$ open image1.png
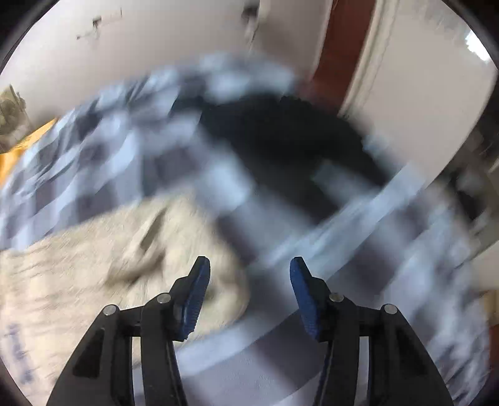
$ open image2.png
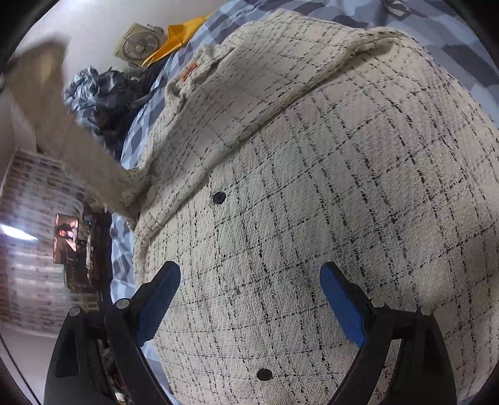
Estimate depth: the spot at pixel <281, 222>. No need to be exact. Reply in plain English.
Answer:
The range from the camera to the spot at pixel <281, 222> is 15 centimeters.
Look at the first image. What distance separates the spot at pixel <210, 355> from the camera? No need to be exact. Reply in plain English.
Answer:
The depth at the spot at pixel <210, 355> is 16 centimeters.
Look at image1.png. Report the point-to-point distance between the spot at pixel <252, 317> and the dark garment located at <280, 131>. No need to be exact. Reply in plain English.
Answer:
A string stretched from the spot at pixel <252, 317> to the dark garment located at <280, 131> would measure 26 centimeters.
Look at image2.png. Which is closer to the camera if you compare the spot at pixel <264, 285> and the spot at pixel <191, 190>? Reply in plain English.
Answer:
Out of the spot at pixel <264, 285> and the spot at pixel <191, 190>, closest to the camera is the spot at pixel <264, 285>.
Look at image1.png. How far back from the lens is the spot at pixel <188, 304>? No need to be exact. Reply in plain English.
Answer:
Looking through the camera, the spot at pixel <188, 304> is about 7 centimeters away.
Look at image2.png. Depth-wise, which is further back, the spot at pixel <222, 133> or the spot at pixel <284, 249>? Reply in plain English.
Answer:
For the spot at pixel <222, 133> versus the spot at pixel <284, 249>, the deeper object is the spot at pixel <222, 133>.
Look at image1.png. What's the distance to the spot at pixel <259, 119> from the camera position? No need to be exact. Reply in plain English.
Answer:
The spot at pixel <259, 119> is at a depth of 28 centimeters.
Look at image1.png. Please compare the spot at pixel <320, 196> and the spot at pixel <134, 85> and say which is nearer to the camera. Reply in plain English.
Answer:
Of the spot at pixel <134, 85> and the spot at pixel <320, 196>, the one nearer the lens is the spot at pixel <320, 196>.
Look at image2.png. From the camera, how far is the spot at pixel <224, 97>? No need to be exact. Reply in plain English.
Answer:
The z-distance from the camera to the spot at pixel <224, 97> is 22 centimeters.
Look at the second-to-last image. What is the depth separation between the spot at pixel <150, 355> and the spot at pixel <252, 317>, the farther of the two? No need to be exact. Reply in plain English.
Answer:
Behind the spot at pixel <150, 355>, at a greater camera distance, sits the spot at pixel <252, 317>, by 13 centimeters.
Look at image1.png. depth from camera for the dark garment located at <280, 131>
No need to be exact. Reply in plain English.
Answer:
Measured from the camera, the dark garment located at <280, 131> is 28 centimeters away.
